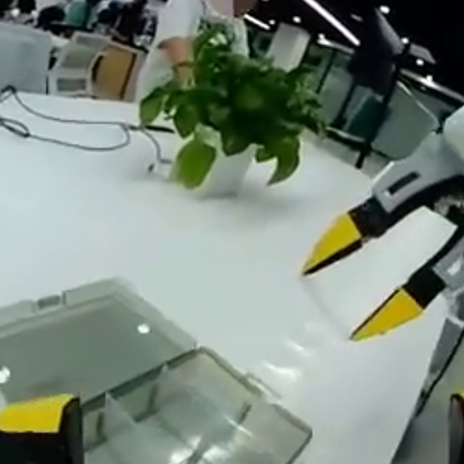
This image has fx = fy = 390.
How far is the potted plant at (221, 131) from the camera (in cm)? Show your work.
Physical span ≈ 27.2 cm
Opposite edges: (179, 182), (277, 66)
Span in the image = √((277 − 179)² + (182 − 66)²) = 152 px
Depth = focal length × physical span ÷ span in the image = 390 × 27.2 ÷ 152 = 69.8 cm
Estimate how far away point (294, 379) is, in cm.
37.4
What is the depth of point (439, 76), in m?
5.198
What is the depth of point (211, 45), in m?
0.687
